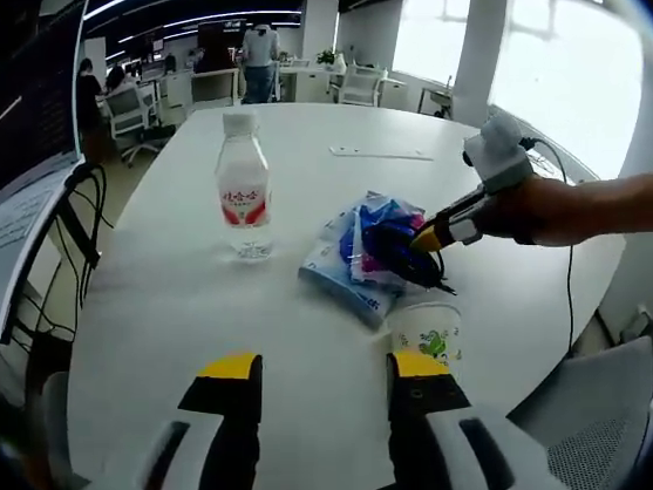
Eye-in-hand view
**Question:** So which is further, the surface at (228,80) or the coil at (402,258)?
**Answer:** The surface at (228,80).

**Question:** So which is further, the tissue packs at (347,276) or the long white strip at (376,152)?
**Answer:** The long white strip.

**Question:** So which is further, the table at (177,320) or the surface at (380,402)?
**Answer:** The table at (177,320).

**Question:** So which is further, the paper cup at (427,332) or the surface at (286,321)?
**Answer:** The surface at (286,321).

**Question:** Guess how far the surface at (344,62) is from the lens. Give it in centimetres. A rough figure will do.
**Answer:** 273 centimetres.

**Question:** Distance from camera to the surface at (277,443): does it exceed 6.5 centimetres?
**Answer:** Yes.

